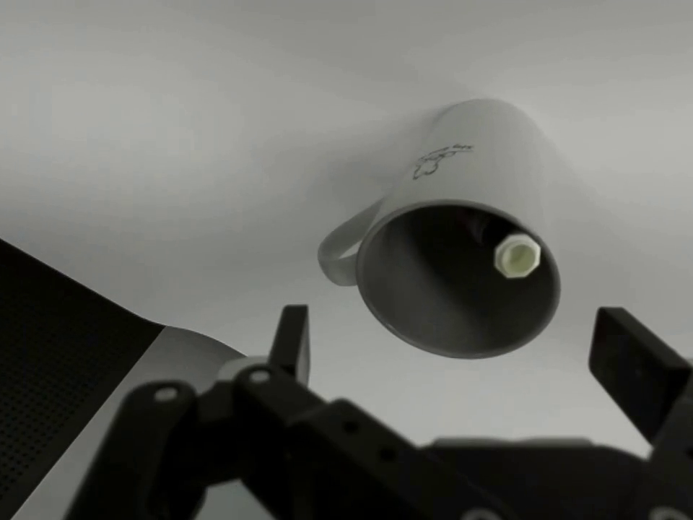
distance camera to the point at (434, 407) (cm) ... 48.4
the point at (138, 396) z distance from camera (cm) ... 10.9
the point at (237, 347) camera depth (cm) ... 51.5
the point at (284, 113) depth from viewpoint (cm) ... 34.5
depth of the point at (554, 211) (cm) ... 33.1
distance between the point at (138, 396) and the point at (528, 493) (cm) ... 7.6
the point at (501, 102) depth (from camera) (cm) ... 29.4
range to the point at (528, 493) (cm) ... 8.4
